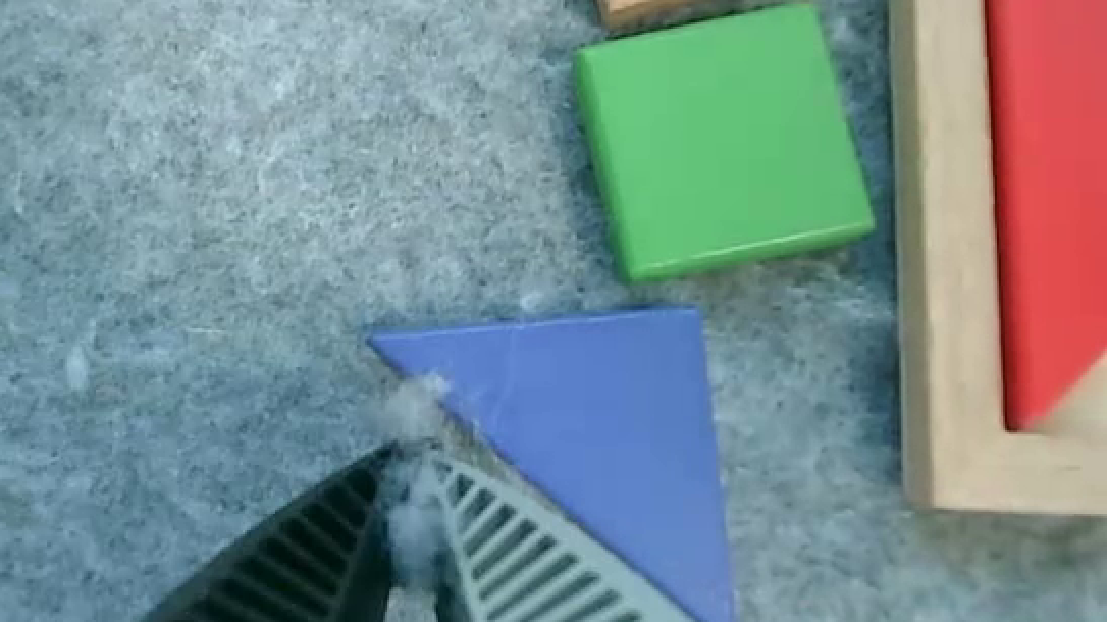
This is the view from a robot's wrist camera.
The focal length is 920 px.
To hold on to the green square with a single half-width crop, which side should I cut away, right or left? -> Left
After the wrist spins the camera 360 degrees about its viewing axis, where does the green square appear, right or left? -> Right
